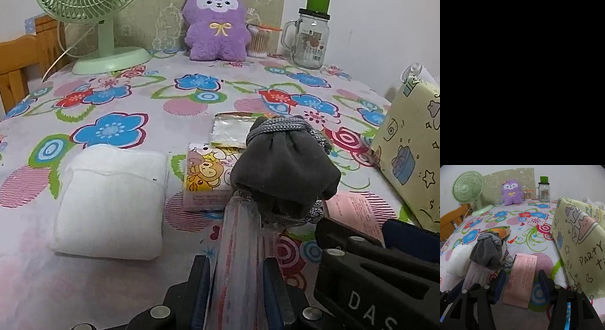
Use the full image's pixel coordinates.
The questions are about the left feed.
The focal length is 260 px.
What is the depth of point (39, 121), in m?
0.254
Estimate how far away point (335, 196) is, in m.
0.187
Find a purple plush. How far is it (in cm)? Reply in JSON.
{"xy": [215, 22], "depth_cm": 44.0}
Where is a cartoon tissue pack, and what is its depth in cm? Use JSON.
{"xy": [207, 176], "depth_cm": 15.9}
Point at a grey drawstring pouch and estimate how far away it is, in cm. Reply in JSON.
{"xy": [282, 172], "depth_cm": 12.6}
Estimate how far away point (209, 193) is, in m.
0.156
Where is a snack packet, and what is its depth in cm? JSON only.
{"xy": [230, 130], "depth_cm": 17.7}
